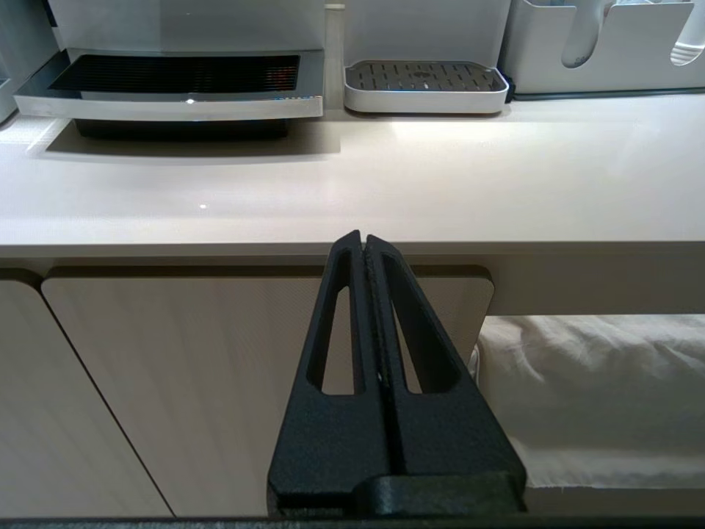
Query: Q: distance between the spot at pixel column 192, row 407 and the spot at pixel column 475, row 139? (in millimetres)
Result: 436
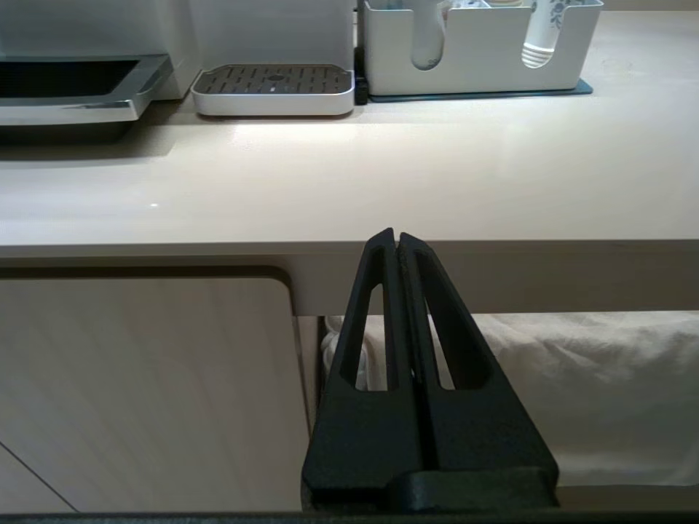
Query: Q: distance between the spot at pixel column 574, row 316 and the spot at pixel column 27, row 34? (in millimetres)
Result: 804
